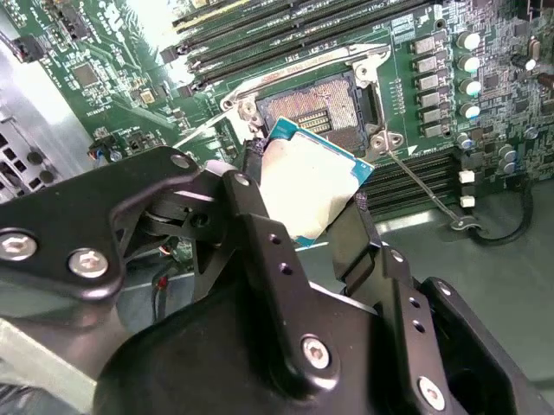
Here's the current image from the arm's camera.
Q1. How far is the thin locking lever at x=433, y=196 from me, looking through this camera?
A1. About 0.243 meters from the camera.

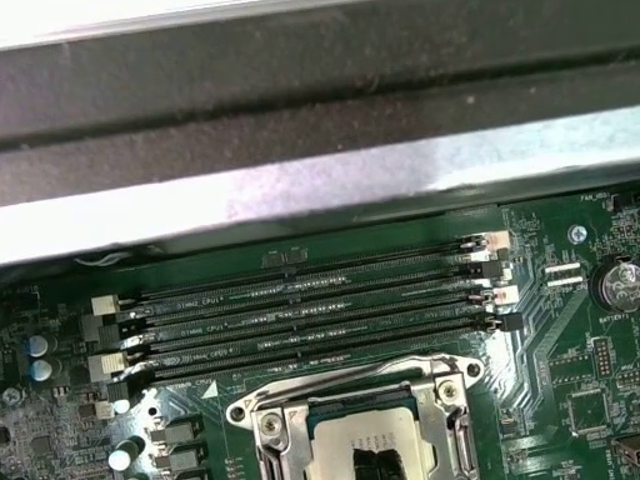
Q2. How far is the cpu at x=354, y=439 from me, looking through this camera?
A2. About 0.183 meters from the camera.

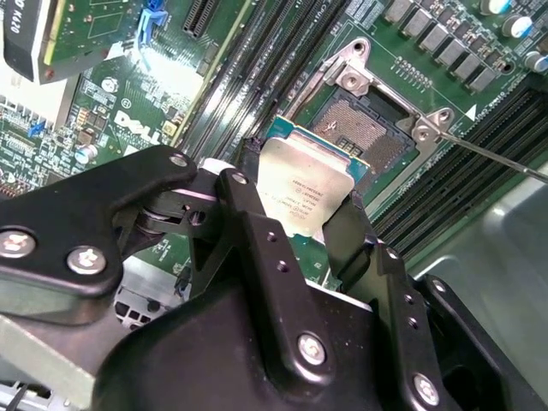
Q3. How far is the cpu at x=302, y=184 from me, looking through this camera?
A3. About 0.145 meters from the camera.

